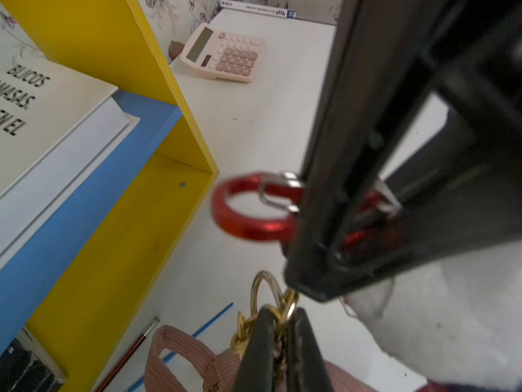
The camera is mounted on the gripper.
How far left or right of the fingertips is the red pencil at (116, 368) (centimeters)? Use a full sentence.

The left/right displacement of the red pencil at (116, 368) relative to the tool tip is 17.8 cm left.

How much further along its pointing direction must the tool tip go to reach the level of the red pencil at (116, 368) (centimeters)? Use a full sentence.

Looking down the gripper's axis, the fingertips are behind the red pencil at (116, 368) by 12.0 cm.

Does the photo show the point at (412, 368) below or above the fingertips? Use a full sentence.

The point at (412, 368) appears below the fingertips in the photo.

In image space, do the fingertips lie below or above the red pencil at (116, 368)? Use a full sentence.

The fingertips appear above the red pencil at (116, 368) in the picture.

